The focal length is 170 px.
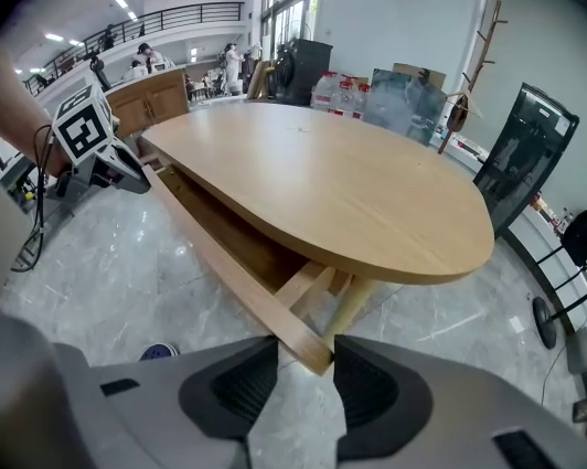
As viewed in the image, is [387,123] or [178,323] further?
[387,123]

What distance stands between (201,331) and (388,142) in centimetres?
71.6

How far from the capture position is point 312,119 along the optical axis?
38.3 cm

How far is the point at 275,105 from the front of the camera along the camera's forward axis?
23.69 inches

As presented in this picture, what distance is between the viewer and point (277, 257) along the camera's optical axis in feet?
0.654

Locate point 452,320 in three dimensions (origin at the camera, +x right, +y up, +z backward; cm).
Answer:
(64.6, -33.2, -44.9)

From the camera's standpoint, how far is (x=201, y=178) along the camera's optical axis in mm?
163

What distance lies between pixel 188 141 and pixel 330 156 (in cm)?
25.0

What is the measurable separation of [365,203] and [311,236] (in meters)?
0.064

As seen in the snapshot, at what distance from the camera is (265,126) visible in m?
0.309

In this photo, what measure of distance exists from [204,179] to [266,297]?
134 millimetres

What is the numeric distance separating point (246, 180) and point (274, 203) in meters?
0.047

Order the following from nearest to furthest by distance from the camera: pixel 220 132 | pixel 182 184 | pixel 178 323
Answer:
pixel 220 132, pixel 182 184, pixel 178 323

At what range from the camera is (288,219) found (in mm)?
117

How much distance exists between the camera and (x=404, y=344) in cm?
41.4

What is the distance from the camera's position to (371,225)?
115 mm

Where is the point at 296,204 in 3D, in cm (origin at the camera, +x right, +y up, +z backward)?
(0.2, 2.3, -12.9)

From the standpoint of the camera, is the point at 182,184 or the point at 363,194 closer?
the point at 363,194

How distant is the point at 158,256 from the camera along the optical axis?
2.086 feet

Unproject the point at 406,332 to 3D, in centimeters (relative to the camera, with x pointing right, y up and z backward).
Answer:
(39.0, -33.2, -44.1)

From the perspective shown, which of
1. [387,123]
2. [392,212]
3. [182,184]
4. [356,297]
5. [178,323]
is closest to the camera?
[392,212]

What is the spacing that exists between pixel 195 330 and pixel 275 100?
302.3 centimetres

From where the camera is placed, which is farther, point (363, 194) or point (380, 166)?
point (380, 166)
